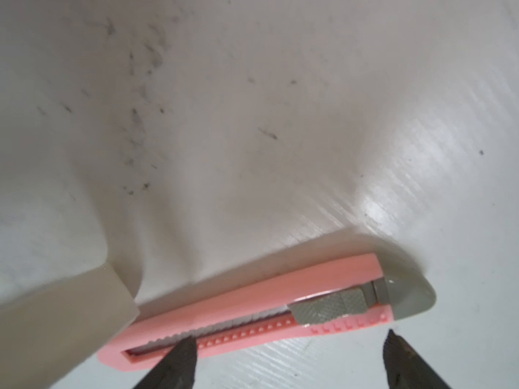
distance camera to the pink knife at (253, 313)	11.1 cm
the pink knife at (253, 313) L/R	left
